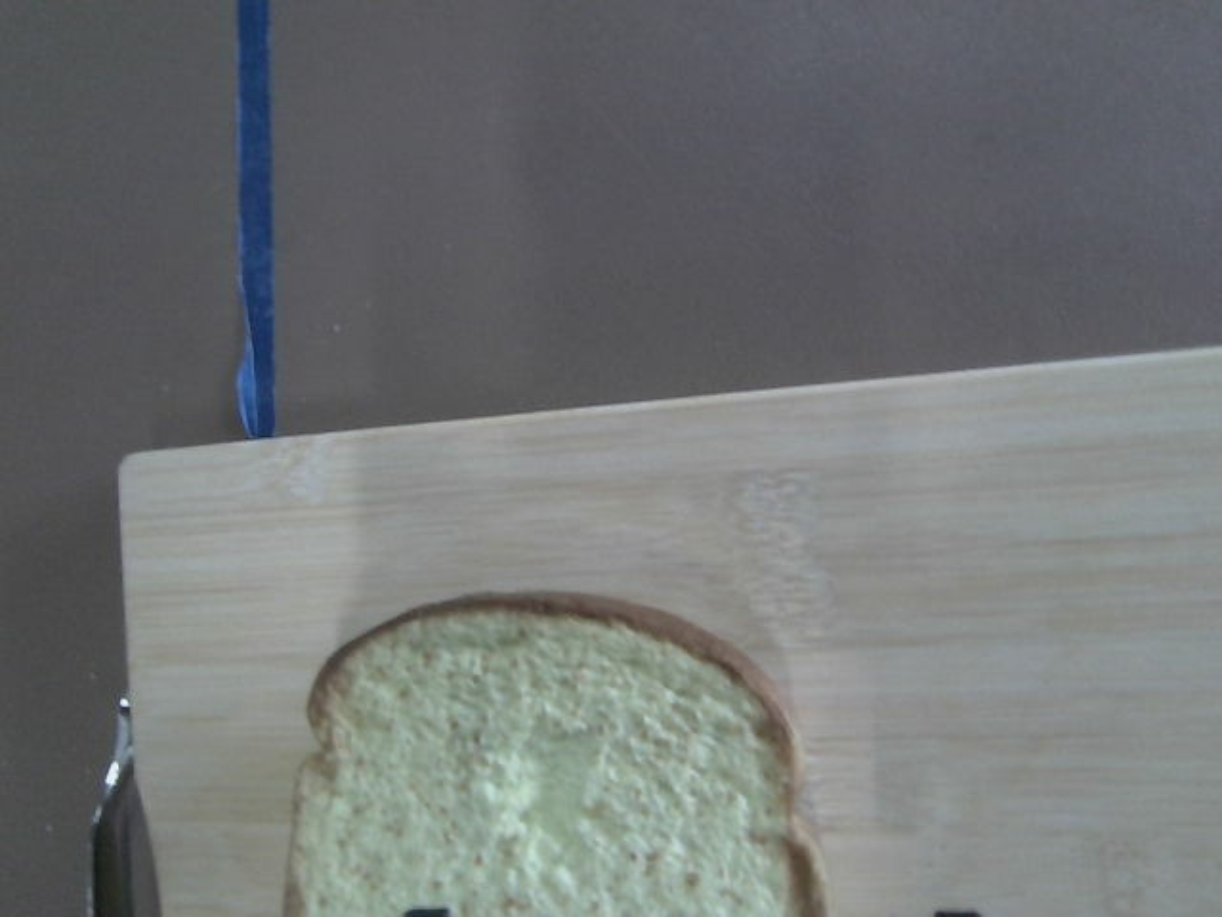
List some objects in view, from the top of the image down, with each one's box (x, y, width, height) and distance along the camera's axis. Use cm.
1. blue tape strip: [237, 0, 38, 437], 23.4 cm
2. wooden cutting board: [120, 350, 1102, 567], 18.1 cm
3. bread slice: [284, 594, 541, 323], 18.1 cm
4. shiny metal utensil: [86, 697, 72, 220], 22.8 cm

